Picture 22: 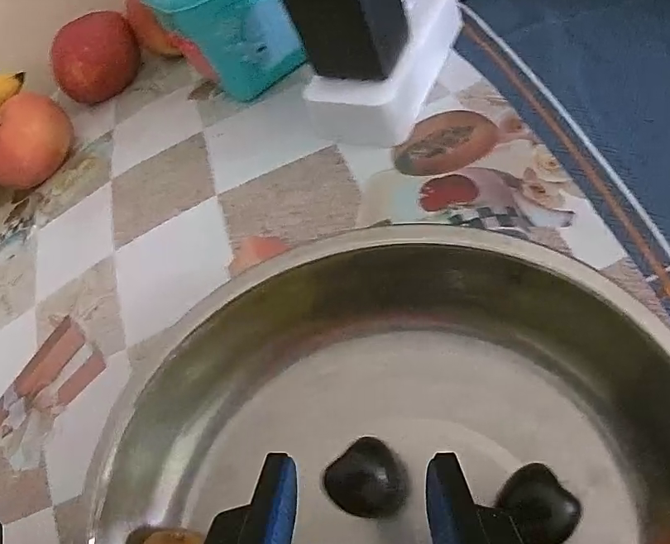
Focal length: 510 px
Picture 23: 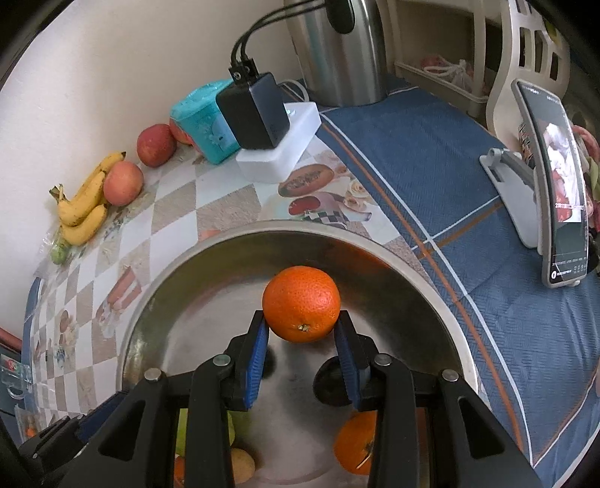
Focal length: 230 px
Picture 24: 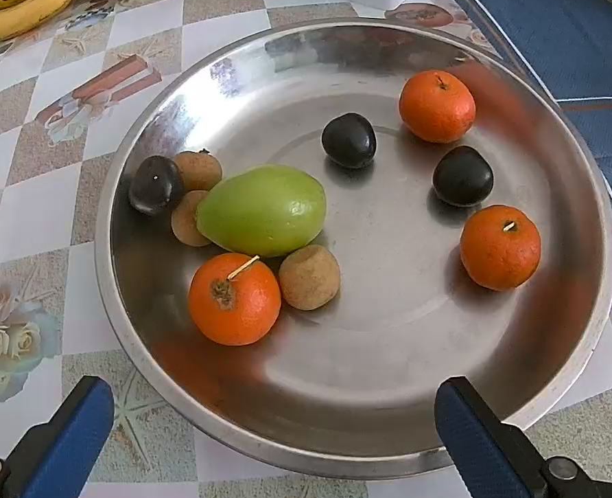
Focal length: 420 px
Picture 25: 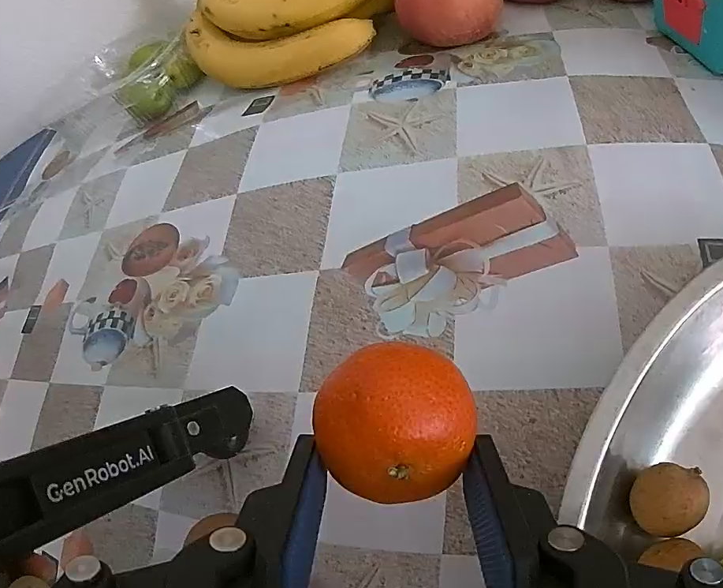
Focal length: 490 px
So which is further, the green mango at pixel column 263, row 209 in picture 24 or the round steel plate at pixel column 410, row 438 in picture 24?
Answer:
The green mango is the more distant one.
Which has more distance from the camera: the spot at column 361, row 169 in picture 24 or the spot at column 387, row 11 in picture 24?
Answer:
Farther: the spot at column 387, row 11 in picture 24
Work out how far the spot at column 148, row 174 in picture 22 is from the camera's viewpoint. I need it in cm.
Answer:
Maybe 28.6 centimeters.
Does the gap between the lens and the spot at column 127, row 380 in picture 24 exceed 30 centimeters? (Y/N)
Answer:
N
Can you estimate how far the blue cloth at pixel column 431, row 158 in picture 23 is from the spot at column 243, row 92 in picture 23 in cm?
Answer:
About 17.9 centimeters apart.
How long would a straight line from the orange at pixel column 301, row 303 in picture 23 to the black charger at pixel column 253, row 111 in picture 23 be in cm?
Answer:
About 15.0 centimeters apart.
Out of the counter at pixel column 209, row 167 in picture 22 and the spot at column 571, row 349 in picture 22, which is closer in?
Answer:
the spot at column 571, row 349 in picture 22
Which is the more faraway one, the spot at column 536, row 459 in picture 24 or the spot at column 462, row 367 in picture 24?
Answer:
the spot at column 462, row 367 in picture 24
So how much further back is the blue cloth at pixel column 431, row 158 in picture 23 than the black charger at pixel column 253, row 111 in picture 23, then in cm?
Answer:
Roughly 2.9 centimeters farther from the camera.
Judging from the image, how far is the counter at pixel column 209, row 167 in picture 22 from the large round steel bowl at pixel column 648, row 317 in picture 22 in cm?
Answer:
It comes to 22.6 centimeters.
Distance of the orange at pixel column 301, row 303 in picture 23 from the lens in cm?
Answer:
Around 9.9 centimeters.
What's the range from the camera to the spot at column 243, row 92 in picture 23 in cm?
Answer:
Close to 13.7 centimeters.
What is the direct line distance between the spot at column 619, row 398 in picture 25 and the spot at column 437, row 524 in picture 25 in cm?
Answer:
Straight line: 7.7 centimeters.
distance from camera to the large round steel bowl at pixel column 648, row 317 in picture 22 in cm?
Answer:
The depth is 13.5 centimeters.
